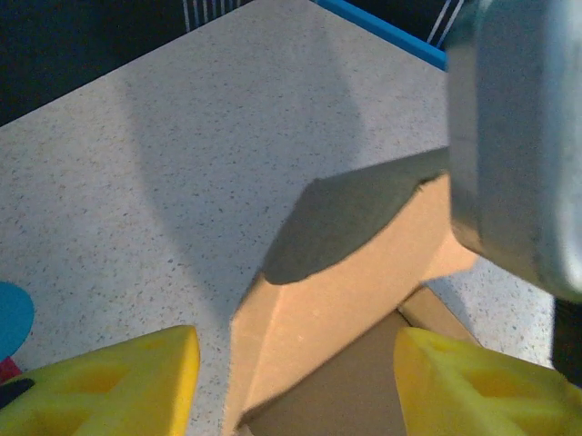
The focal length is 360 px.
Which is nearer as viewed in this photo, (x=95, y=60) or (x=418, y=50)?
(x=95, y=60)

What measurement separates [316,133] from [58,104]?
308 mm

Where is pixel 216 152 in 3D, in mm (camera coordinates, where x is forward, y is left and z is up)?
(405, 85, 75)

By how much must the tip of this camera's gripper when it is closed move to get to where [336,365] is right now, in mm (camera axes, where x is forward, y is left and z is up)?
(185, -34, -83)

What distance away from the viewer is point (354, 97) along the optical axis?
0.492 metres

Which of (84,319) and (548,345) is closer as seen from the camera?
(84,319)

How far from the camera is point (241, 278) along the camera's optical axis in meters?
0.328

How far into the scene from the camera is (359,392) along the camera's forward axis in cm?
27.1

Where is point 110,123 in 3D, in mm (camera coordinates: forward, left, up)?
(405, 208, 108)

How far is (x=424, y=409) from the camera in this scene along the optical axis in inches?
2.89

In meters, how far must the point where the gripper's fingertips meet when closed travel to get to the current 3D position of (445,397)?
0.040

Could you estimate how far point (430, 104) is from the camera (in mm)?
508

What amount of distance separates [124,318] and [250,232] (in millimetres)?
135

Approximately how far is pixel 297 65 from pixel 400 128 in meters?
0.176

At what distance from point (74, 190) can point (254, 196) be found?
0.181m

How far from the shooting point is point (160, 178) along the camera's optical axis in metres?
0.375

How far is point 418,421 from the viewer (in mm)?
77

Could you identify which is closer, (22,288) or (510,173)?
(510,173)

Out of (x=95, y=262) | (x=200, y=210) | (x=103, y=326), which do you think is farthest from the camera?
(x=200, y=210)

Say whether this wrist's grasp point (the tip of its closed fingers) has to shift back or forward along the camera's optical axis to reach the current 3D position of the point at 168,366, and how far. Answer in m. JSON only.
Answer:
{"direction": "back", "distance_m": 0.019}

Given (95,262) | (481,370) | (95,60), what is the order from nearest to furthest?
(481,370), (95,262), (95,60)

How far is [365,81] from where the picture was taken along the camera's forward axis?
0.516 metres

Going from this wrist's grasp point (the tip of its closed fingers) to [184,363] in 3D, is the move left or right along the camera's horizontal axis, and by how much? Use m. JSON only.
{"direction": "left", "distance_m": 0.026}

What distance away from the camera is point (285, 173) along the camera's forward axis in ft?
1.317

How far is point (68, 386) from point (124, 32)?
1.596 feet

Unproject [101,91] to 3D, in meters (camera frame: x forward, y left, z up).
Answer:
(0.431, 0.233, 0.155)

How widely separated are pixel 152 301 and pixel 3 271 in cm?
13.0
